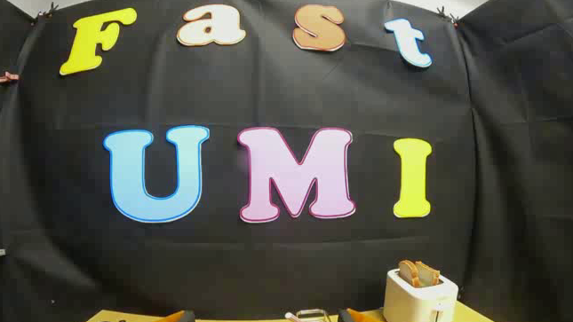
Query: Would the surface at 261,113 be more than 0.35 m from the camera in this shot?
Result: yes
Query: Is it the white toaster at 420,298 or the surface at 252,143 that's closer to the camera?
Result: the white toaster at 420,298
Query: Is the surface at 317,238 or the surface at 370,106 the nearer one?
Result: the surface at 317,238
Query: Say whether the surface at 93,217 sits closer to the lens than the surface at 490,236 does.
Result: yes
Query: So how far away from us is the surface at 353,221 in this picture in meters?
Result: 0.831 m
